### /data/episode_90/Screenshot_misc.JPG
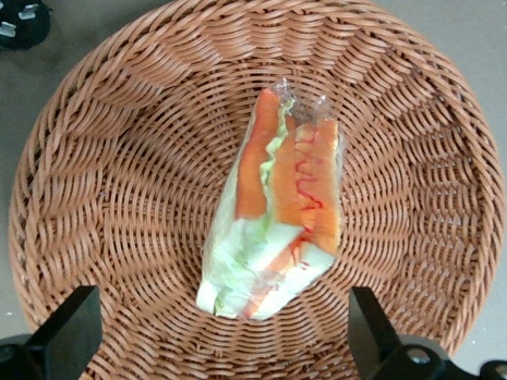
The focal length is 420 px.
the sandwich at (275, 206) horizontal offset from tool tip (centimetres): right: 1.9
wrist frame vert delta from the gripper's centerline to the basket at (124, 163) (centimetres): up: 3.1
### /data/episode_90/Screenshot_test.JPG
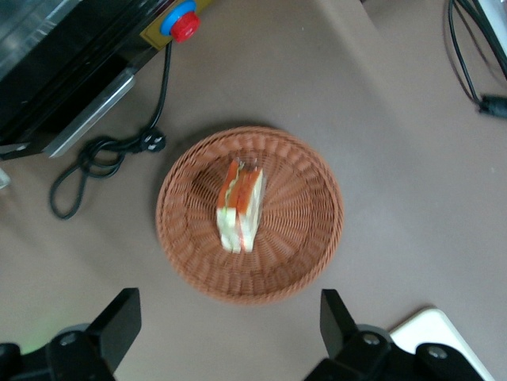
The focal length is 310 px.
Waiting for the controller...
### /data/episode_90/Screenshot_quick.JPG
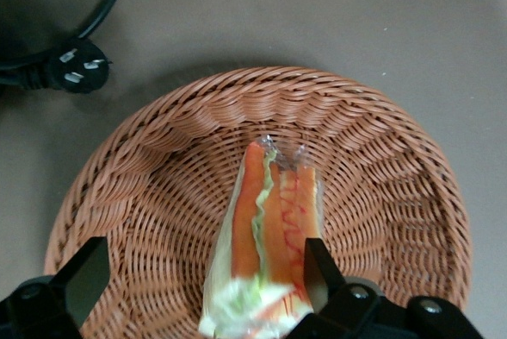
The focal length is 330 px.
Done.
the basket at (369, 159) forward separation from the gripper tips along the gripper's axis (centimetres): 9.9
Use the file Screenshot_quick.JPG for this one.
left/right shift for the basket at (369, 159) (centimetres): right: 11.8
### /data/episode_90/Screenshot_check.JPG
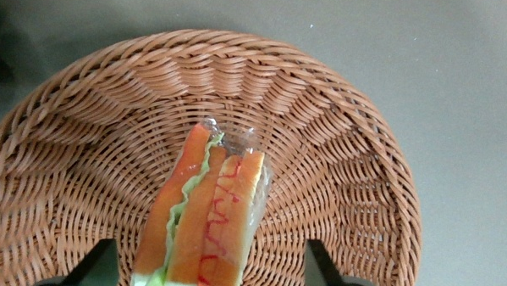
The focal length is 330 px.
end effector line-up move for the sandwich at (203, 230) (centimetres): left: 0.4 and up: 1.4
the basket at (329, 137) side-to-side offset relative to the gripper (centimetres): right: 7.7
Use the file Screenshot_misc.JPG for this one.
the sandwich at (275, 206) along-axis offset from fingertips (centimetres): 1.4
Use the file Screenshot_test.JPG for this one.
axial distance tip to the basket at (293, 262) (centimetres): 35.7
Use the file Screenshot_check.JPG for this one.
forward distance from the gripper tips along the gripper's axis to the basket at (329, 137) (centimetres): 7.6
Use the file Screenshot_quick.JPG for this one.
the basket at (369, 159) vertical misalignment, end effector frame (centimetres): up: 1.9
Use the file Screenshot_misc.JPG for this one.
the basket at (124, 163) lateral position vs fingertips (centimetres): left: 7.2
